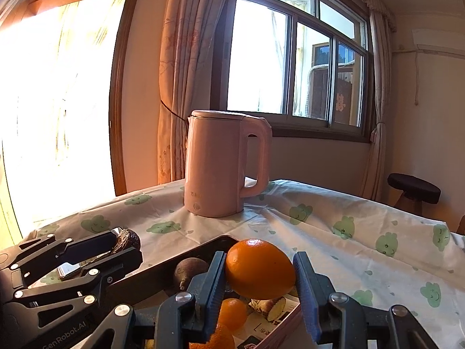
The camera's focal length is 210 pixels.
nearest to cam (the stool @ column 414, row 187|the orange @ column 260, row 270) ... orange
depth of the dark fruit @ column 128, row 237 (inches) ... 6
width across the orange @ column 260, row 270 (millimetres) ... 36
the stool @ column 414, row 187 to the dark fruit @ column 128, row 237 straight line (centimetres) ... 206
